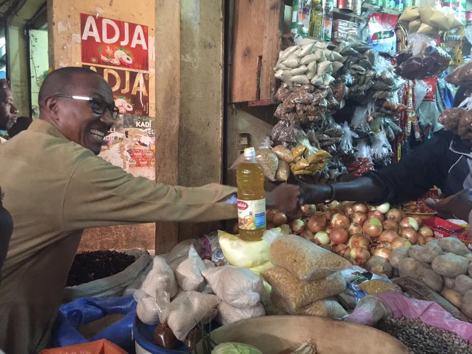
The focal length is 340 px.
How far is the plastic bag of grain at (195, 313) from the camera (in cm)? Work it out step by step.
Opposite edges: (172, 331), (216, 295)
Actual size ≈ 22.9 cm
Apparent size = sqrt((216 - 172)^2 + (331 - 295)^2) = 57 px
Depth = focal length * actual size / apparent size = 340 * 22.9 / 57 = 136.6 cm
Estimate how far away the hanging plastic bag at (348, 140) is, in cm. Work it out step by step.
Opposite edges: (346, 121), (342, 155)
Actual size ≈ 32.7 cm
Apparent size = sqrt((346 - 342)^2 + (155 - 121)^2) = 34 px
Depth = focal length * actual size / apparent size = 340 * 32.7 / 34 = 327.0 cm
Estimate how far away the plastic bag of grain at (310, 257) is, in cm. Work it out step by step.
Opposite edges: (276, 238), (341, 270)
Actual size ≈ 32.9 cm
Apparent size = sqrt((341 - 276)^2 + (270 - 238)^2) = 72 px
Depth = focal length * actual size / apparent size = 340 * 32.9 / 72 = 155.4 cm
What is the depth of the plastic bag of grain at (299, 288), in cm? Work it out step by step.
Opposite edges: (262, 275), (346, 283)
Actual size ≈ 38.1 cm
Apparent size = sqrt((346 - 262)^2 + (283 - 275)^2) = 84 px
Depth = focal length * actual size / apparent size = 340 * 38.1 / 84 = 154.2 cm
